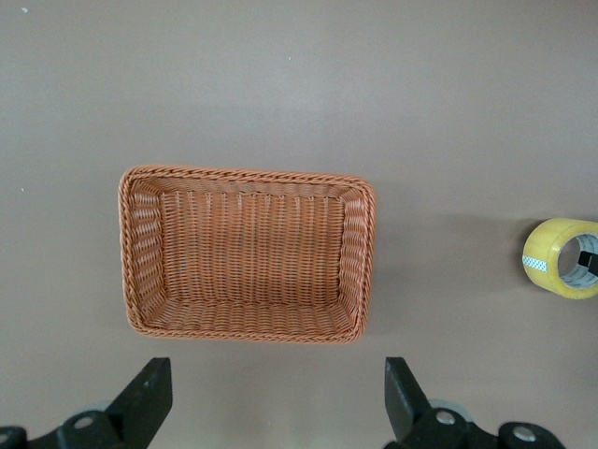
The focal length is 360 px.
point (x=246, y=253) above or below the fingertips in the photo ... above
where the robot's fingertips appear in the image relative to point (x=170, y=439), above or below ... above
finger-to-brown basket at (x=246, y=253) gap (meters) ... 0.39
